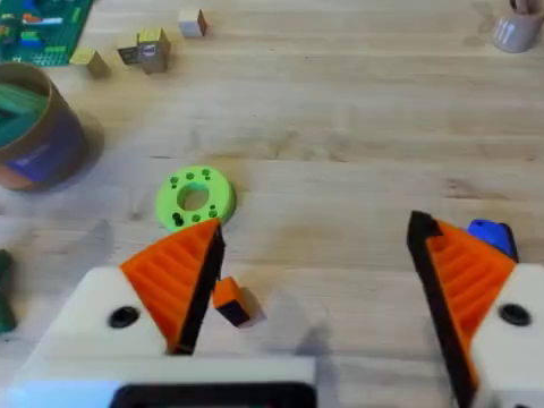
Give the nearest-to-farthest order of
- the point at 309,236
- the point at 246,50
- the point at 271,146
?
1. the point at 309,236
2. the point at 271,146
3. the point at 246,50

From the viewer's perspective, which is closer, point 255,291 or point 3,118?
point 255,291

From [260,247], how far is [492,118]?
1.129 ft

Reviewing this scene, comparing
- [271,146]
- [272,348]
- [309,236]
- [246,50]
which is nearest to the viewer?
[272,348]

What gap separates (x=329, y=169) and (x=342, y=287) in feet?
0.495

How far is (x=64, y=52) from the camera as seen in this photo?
671mm

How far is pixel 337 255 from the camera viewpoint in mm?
464

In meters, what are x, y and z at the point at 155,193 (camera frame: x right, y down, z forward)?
(-0.144, -0.014, 0.535)

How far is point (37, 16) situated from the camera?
2.332 feet

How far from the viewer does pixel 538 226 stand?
1.463 feet

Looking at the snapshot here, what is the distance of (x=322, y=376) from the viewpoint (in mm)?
410

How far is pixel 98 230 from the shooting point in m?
0.522

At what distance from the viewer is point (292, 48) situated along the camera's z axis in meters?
0.621

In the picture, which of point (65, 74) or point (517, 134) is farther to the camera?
point (65, 74)

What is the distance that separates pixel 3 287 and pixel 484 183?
57.3 centimetres

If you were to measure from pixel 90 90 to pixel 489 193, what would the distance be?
56.9 centimetres

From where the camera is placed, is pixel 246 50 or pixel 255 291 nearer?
pixel 255 291

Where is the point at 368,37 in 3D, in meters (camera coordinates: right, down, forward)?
(0.146, -0.251, 0.611)

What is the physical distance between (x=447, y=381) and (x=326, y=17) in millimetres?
535

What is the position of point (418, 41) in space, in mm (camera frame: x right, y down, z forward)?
(217, -242, 595)

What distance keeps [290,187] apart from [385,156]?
12.7 cm

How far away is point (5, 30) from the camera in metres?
0.685

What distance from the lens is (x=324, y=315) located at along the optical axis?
436 millimetres
